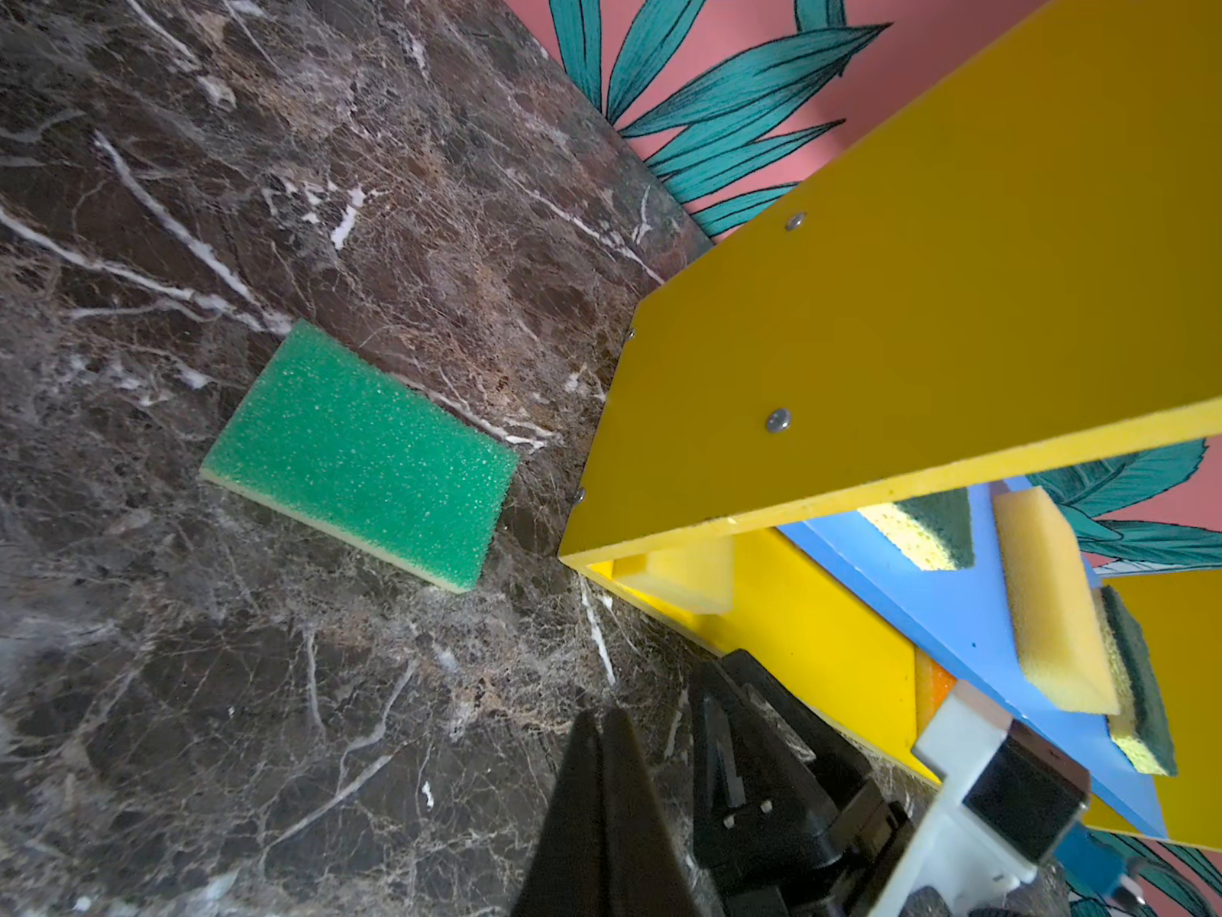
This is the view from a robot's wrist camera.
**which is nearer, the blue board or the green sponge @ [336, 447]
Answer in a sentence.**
Of the two, the blue board and the green sponge @ [336, 447], the one nearest the camera is the green sponge.

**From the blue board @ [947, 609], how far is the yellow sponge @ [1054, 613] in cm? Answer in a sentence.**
The blue board @ [947, 609] and the yellow sponge @ [1054, 613] are 9.6cm apart.

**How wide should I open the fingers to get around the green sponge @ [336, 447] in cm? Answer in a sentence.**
The real-world width of the green sponge @ [336, 447] is close to 6.8cm.

